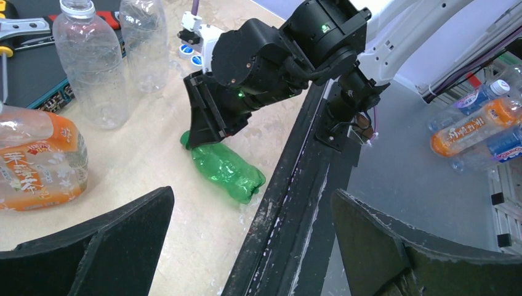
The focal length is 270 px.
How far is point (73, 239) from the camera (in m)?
0.075
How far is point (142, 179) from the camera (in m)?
0.415
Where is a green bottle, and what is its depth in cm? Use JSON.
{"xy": [221, 166], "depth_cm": 42.8}
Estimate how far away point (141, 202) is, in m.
0.114
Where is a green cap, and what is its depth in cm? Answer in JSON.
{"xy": [183, 140], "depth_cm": 46.1}
